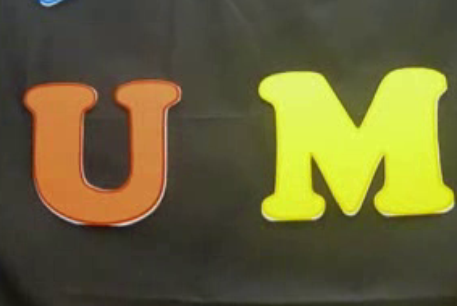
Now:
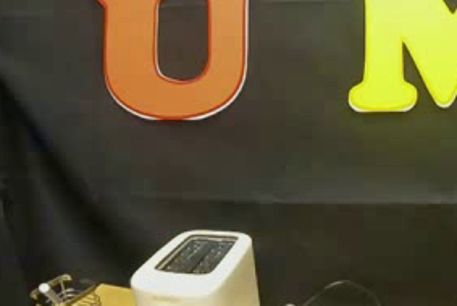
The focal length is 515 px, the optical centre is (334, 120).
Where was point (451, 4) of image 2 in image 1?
[356, 119]
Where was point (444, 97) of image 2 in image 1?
[351, 206]
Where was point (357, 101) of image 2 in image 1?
[269, 211]
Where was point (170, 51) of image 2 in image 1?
[95, 161]
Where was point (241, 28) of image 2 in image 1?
[161, 142]
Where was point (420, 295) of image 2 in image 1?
out of view
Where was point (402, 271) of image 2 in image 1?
out of view
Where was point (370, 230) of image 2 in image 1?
out of view
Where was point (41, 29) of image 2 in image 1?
out of view
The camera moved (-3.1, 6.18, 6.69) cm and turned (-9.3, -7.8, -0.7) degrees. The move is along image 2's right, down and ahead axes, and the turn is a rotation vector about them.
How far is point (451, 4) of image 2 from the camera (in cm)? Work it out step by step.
Same point in image 1: (356, 119)
Lens distortion: too large to triangulate
Estimated depth: about 81.2 cm
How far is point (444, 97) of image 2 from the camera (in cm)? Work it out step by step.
Same point in image 1: (351, 206)
Lens distortion: too large to triangulate
Estimated depth: about 80.9 cm
